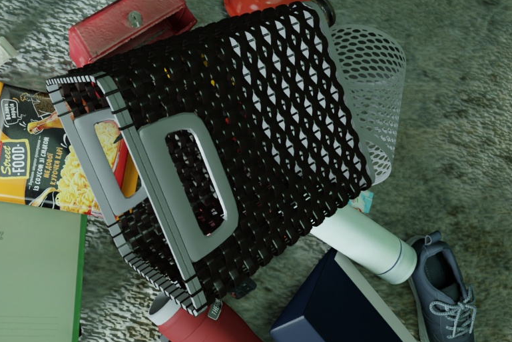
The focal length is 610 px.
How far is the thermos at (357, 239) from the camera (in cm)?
88.6
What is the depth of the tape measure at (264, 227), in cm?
88.8
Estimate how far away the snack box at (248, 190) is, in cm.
86.4
